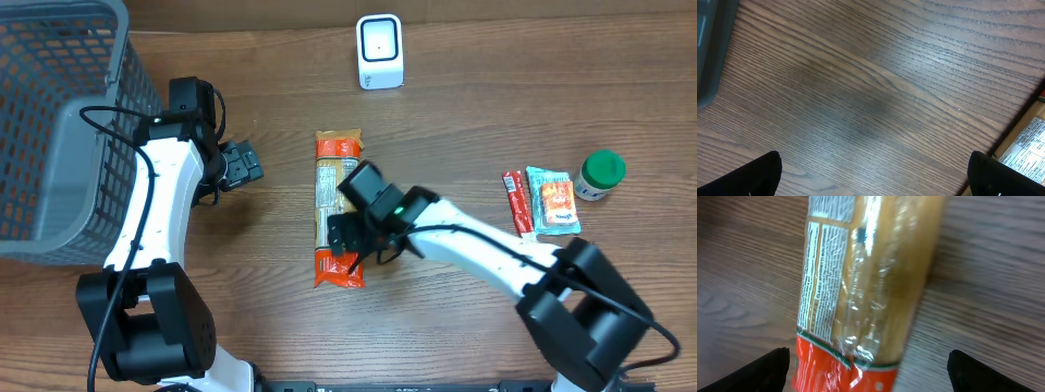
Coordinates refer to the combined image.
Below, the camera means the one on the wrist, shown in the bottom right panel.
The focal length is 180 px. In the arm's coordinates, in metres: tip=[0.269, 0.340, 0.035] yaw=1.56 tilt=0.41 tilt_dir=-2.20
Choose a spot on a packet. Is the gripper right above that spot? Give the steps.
Packet: pixel (860, 277)
Spot straight below the gripper: (876, 347)
Offset right in the picture ≈ -0.009 m
Offset up in the picture ≈ 0.041 m
Picture right, in the arm's axes = (cos(yaw), sin(yaw)) = (cos(1.56), sin(1.56)) = (0.011, 1.000)
Picture up, in the arm's axes = (-sin(yaw), cos(yaw)) = (-1.000, 0.011)
Move = offset right × picture right + offset up × picture up = -0.009 × (0.011, 1.000) + 0.041 × (-1.000, 0.011) = (-0.041, -0.009) m
Goal = tip + move = (0.269, 0.340) + (-0.041, -0.009) = (0.228, 0.331) m
Length of the move = √((-0.041)² + (-0.009)²) = 0.042 m
Lined up (within 0.02 m)? 0.042 ≥ 0.02, so no
